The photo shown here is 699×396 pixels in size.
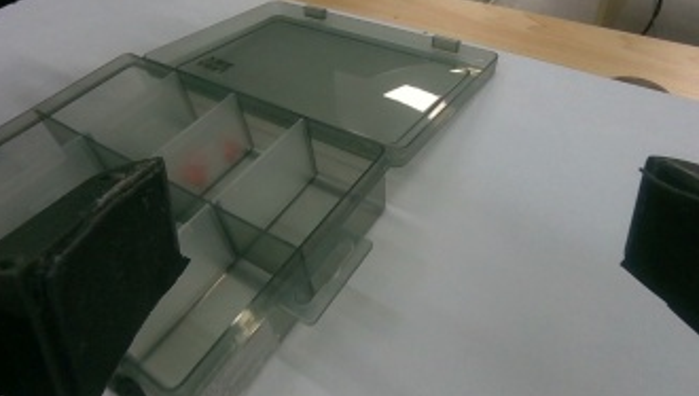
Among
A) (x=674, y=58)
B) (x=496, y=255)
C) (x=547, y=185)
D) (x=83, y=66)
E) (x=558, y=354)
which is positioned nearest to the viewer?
(x=558, y=354)

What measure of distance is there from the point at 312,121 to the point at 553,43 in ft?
0.795

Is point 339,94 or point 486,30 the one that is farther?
point 486,30

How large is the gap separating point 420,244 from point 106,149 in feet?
0.531

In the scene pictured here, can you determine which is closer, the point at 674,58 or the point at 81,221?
the point at 81,221

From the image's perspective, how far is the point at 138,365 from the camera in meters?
0.154

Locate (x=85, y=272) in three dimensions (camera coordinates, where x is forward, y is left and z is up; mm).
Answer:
(64, 36, -10)

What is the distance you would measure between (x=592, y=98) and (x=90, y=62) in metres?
0.376

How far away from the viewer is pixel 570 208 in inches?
8.94

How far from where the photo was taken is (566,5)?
170.2 cm

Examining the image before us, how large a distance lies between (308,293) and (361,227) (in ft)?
0.133

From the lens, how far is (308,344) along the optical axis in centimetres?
19.8

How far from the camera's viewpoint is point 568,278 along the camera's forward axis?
0.202 m

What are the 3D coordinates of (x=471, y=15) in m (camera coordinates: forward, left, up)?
(0.402, -0.109, 0.163)

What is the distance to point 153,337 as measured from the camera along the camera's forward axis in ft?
0.668

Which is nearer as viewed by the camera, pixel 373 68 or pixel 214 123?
pixel 214 123

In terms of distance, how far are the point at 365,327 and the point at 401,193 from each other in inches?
3.06

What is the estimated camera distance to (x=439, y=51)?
0.323 metres

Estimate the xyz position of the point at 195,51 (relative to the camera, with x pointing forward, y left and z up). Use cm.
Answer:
(35.8, 11.9, 11.4)

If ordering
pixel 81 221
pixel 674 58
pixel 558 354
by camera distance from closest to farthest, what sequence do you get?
1. pixel 81 221
2. pixel 558 354
3. pixel 674 58

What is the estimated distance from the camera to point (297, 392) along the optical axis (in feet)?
0.607

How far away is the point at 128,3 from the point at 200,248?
1.144 feet

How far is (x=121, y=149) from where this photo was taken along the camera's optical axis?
10.26 inches
